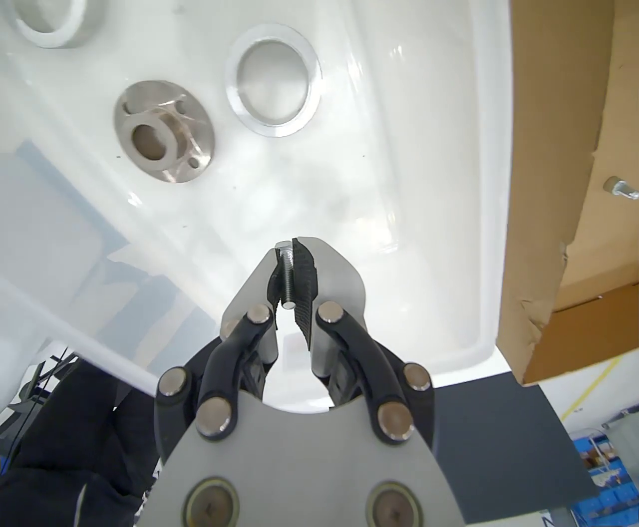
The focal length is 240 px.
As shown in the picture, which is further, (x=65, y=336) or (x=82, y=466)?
(x=82, y=466)

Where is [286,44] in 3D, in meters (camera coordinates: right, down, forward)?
(-0.009, -0.104, 0.112)

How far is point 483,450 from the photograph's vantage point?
67.0cm

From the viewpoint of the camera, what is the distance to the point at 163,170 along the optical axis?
0.15 metres

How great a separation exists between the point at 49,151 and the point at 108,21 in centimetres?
9.3

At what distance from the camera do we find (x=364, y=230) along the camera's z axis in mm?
187

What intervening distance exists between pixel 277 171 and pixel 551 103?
0.15 m

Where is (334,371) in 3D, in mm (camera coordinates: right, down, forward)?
(10, 41, 86)

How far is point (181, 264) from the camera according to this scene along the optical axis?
208 mm

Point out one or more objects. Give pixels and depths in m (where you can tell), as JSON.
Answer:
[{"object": "small loose bolt", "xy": [619, 189]}, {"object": "white bench", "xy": [400, 148], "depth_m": 0.148}]

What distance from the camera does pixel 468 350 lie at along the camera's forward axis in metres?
0.12

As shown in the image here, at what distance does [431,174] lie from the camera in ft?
0.52

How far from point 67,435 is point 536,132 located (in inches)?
37.15

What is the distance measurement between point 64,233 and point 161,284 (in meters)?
0.08

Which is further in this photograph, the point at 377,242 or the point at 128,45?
the point at 377,242

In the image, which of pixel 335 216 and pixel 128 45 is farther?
pixel 335 216

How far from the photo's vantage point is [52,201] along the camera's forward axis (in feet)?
0.56

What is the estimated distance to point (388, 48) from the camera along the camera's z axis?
11.7cm
